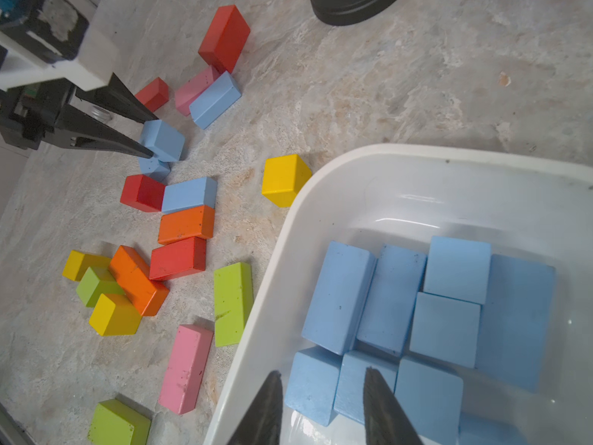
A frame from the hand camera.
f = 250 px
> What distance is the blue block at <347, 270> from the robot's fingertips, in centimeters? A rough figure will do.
7 cm
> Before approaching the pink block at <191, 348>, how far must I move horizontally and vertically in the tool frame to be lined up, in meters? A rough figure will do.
left 0.11 m, down 0.09 m
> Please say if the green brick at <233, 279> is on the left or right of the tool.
left
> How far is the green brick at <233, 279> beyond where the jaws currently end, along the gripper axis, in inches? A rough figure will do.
5 in
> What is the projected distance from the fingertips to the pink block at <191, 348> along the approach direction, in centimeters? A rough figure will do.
9 cm
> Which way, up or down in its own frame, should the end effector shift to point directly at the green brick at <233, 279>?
down
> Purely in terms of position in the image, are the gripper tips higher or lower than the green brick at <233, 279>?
lower
